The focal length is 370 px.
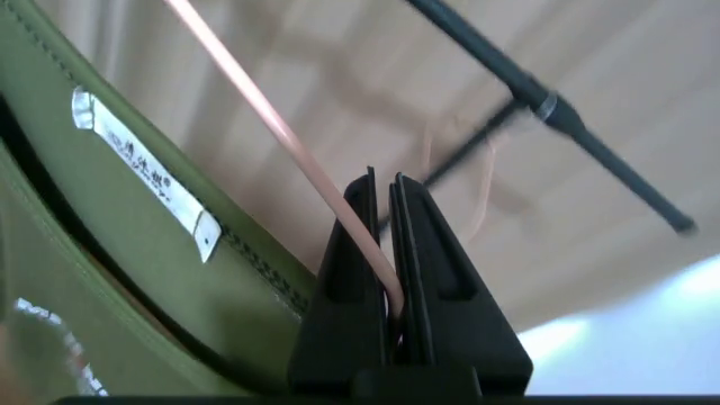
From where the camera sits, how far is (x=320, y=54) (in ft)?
2.18

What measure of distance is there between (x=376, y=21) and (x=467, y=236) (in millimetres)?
581

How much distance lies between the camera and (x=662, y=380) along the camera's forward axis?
32.46 inches

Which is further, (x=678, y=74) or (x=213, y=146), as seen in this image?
(x=213, y=146)

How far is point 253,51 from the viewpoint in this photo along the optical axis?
67.1cm

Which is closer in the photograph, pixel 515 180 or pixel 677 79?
pixel 677 79

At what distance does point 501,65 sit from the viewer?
358 mm

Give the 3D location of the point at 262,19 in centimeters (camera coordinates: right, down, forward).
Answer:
(-16.5, -31.7, 62.9)

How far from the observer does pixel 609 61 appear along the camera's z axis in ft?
1.94

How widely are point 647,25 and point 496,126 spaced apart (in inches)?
14.04

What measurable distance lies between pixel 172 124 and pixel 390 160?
507mm

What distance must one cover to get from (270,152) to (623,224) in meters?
0.81

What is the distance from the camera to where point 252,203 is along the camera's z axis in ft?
3.24

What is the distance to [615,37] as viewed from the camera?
1.854 ft

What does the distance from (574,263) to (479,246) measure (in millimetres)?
235

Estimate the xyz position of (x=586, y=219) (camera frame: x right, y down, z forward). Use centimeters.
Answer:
(53.0, 3.7, 85.2)

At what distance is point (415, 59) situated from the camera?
0.65 meters

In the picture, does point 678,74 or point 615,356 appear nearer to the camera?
point 678,74

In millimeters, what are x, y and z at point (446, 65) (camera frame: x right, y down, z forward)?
(153, -243, 645)

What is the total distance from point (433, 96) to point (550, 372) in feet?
2.77

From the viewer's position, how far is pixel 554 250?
3.062 feet
